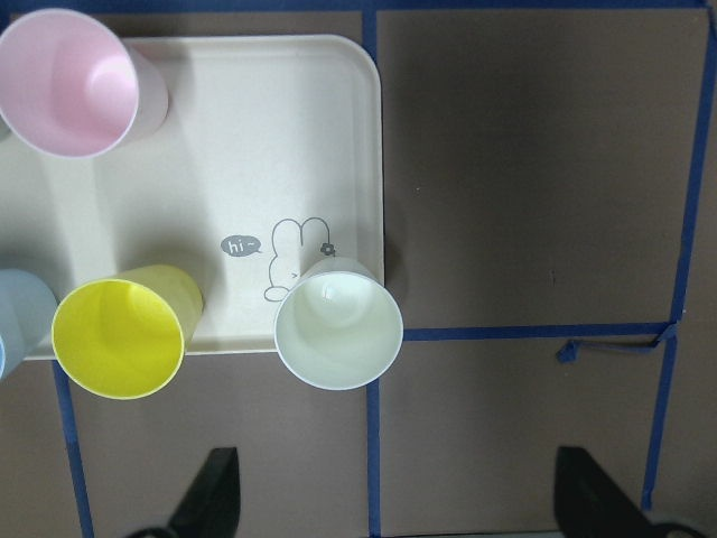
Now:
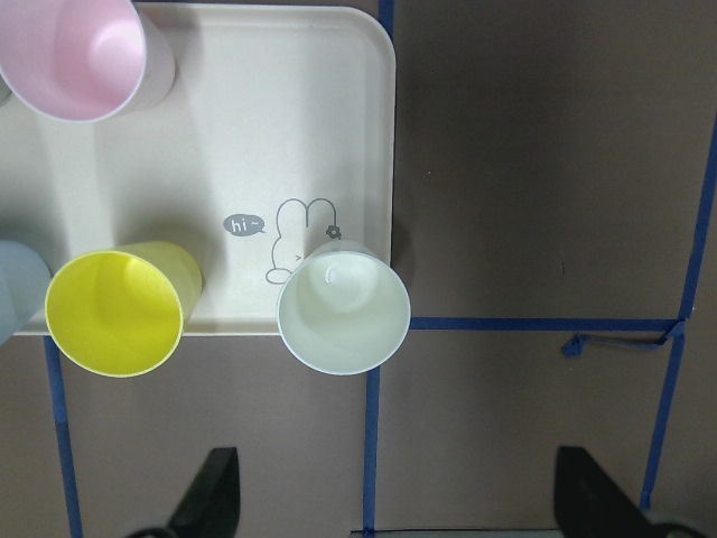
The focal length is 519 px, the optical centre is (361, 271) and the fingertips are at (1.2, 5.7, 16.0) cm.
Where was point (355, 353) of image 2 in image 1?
[352, 368]
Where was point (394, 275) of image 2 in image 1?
[386, 292]
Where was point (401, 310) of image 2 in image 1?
[394, 326]
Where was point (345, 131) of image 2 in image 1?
[335, 152]
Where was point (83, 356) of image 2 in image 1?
[90, 380]
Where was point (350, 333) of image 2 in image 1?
[346, 348]
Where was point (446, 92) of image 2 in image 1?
[431, 111]
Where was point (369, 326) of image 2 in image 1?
[364, 341]
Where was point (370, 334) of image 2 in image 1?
[365, 349]
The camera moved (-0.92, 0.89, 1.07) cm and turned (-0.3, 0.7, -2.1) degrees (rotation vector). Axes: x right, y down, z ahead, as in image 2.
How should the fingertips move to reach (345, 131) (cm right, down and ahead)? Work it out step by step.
In image 1: (335, 152)
Lens distortion: small
Corrected for the turn = (335, 152) rotated by (0.3, -0.7, 2.1) degrees = (333, 148)
Disparity in y = 148 − 131 = 17 px
Pixels from centre = 148 − 271 = -123 px
Depth = (focal length × move down − pixels from centre × move ahead) / disparity = (519 × 0.89 − (-123) × 1.07) / 17 = (461.91 − (-131.61)) / 17 = 593.52 / 17 = 34.9 cm
Right of the camera = (x − centre x) × depth / focal length = (345 − 361) × 34.9 / 519 = -1.1 cm
Down from the camera = (y − centre y) × depth / focal length = (131 − 271) × 34.9 / 519 = -9.4 cm
Offset = (right, down, depth) − fingertips = (-1.1, -9.4, 34.9) − (1.2, 5.7, 16.0) = (-2.3, -15.1, 18.9) cm
Is that point where the fingertips would close? no
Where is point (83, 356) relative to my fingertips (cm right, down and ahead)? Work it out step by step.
In image 1: (90, 380)
Lens distortion: small, but the point shifts too little to triangulate reliably
Depth ≈ 30.2 cm
Right of the camera = (x − centre x) × depth / focal length = (83 − 361) × 30.2 / 519 = -16.2 cm
Down from the camera = (y − centre y) × depth / focal length = (356 − 271) × 30.2 / 519 = 4.9 cm
Offset = (right, down, depth) − fingertips = (-16.2, 4.9, 30.2) − (1.2, 5.7, 16.0) = (-17.4, -0.8, 14.2) cm
Is that point where the fingertips would close? no
